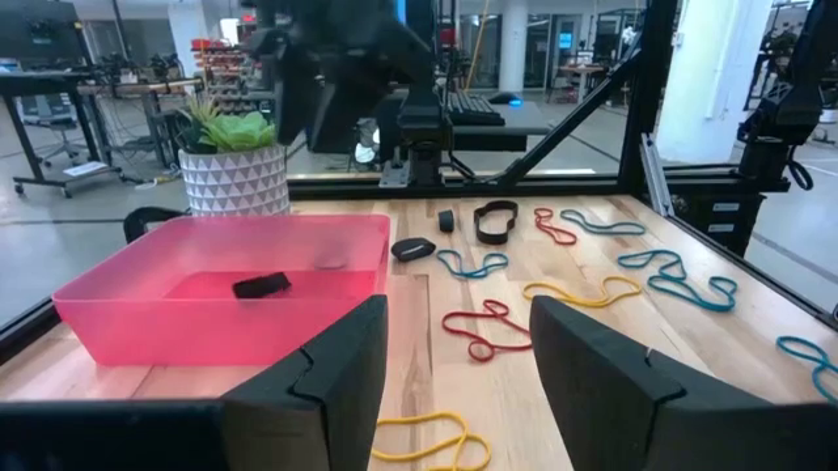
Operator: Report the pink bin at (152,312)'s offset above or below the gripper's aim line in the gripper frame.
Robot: 0.104 meters down.
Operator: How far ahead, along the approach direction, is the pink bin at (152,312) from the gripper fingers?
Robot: 0.184 meters.
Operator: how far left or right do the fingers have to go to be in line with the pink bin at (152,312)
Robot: 0.215 meters to the left.
